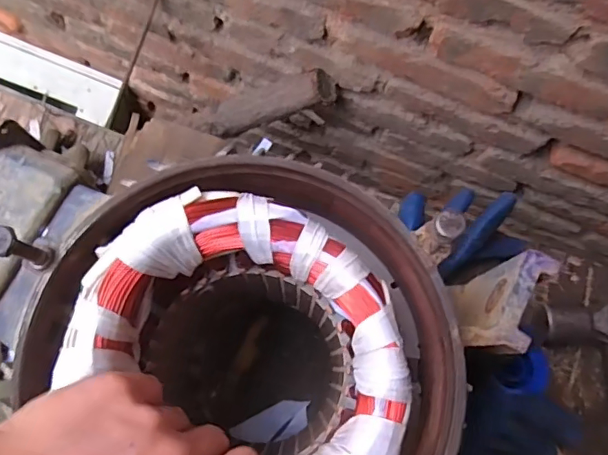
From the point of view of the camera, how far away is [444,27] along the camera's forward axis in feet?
1.907

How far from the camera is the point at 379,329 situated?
257 mm

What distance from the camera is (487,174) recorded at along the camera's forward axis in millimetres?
822

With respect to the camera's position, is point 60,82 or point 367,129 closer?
point 367,129

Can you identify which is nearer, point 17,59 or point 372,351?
point 372,351

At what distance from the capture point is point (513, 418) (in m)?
0.422

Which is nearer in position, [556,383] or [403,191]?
[556,383]

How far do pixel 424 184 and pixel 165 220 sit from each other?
728 millimetres

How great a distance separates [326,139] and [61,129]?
0.489 metres

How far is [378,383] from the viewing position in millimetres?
251

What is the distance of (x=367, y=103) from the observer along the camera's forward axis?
770 millimetres

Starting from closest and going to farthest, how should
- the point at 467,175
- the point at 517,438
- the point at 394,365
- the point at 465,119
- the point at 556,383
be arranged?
the point at 394,365, the point at 517,438, the point at 556,383, the point at 465,119, the point at 467,175

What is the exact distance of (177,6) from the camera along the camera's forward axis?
2.423 feet

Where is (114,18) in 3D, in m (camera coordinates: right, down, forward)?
(-0.301, -0.332, 0.829)

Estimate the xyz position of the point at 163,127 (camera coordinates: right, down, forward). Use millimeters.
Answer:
(-153, -109, 563)

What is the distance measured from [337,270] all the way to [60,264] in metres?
0.145

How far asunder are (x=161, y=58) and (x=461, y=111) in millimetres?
511

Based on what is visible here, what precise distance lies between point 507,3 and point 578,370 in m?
0.371

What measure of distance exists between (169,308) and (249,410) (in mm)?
232

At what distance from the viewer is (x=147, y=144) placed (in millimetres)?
563

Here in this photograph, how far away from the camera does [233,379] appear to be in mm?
503

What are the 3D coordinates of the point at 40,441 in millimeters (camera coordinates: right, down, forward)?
(-107, 87, 203)

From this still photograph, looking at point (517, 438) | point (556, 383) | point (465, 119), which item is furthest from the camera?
point (465, 119)
